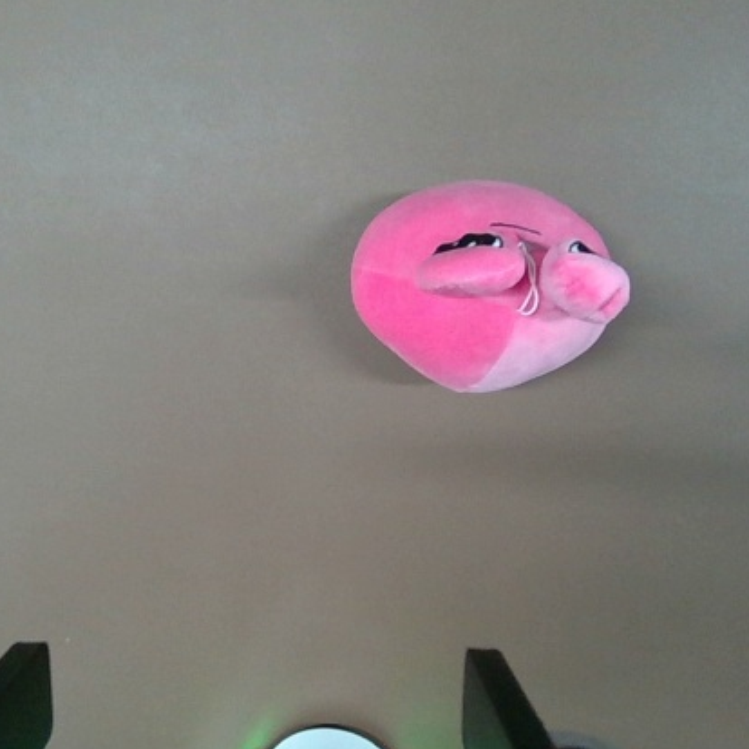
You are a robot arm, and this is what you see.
Looking at the picture, what's the actual width of the pink toy?
A) 8.7 cm B) 4.6 cm C) 16.3 cm D) 30.6 cm
C
What's the depth of the pink toy in this frame?
A) 9.6 cm B) 38.5 cm C) 15.2 cm D) 24.2 cm
B
